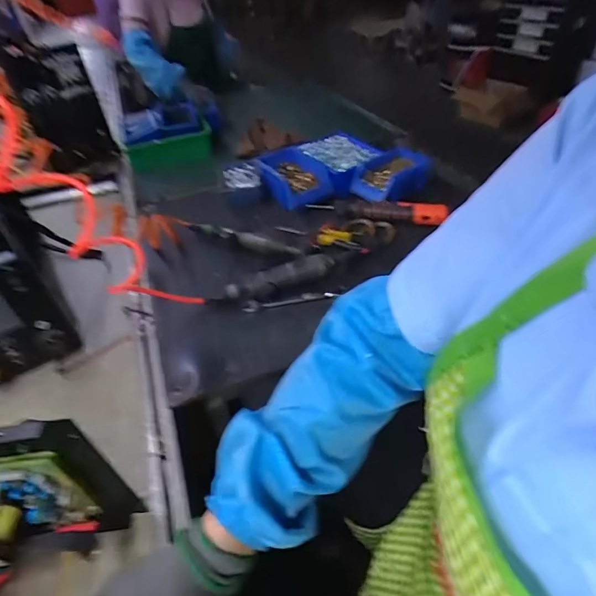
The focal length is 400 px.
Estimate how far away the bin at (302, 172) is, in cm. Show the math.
Edge pixels: (267, 188), (326, 168)
Physical span ≈ 14.0 cm
Span in pixels = sqrt((326 - 267)^2 + (188 - 168)^2) = 62 px
Distance = focal length * physical span / span in pixels = 400 * 14.0 / 62 = 90.3 cm
